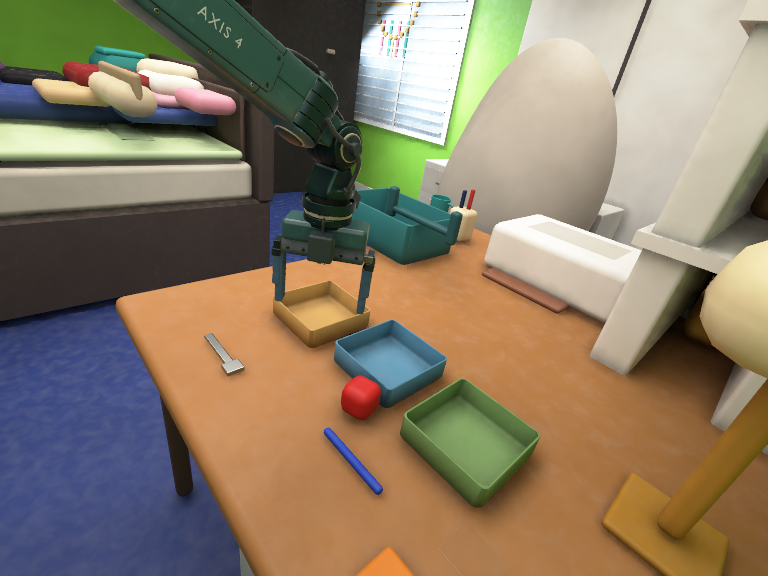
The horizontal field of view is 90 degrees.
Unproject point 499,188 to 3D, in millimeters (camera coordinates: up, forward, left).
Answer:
(519, 2017, -603)

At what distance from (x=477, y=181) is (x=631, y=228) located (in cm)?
118.5

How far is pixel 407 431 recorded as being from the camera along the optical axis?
637mm

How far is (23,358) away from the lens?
1668 mm

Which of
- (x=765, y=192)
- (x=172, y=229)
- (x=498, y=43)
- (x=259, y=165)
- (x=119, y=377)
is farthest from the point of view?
(x=498, y=43)

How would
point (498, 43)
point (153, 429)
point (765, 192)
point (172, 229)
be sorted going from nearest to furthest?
point (765, 192)
point (153, 429)
point (172, 229)
point (498, 43)

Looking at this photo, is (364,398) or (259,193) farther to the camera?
(259,193)

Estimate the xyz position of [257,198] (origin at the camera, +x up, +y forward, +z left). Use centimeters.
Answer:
(55.4, 239.2, 78.3)

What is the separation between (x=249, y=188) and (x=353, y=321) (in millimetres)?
1810

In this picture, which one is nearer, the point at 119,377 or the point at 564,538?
the point at 564,538

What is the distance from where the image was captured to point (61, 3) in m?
3.07

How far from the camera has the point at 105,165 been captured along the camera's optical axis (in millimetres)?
1868

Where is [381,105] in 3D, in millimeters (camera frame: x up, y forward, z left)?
(2037, 4313, 28)

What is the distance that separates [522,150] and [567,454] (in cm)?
163.1

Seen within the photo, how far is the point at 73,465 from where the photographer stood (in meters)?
1.29

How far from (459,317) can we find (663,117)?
2.16 meters

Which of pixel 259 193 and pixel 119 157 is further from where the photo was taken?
pixel 259 193

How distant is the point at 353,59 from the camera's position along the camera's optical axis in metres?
4.20

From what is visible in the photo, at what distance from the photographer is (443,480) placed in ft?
1.97

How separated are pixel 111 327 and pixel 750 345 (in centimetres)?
231.9

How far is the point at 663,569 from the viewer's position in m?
0.52

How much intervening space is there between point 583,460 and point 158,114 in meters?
2.60

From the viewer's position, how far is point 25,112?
2.05 metres
